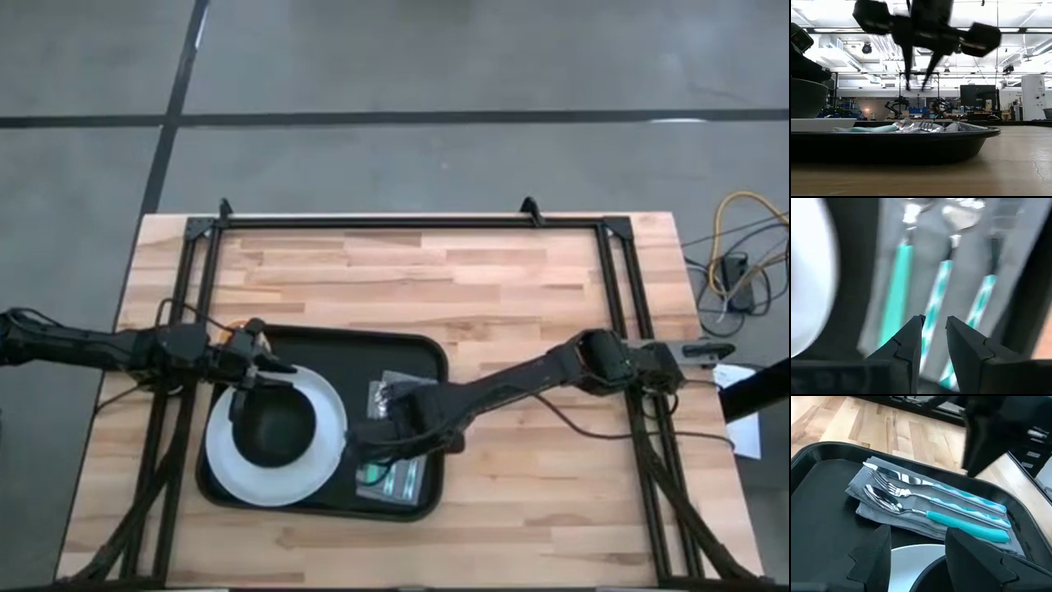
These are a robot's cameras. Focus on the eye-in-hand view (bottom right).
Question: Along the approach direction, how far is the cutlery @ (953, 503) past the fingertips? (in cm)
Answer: 22.7 cm

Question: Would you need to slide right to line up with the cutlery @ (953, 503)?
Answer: Yes

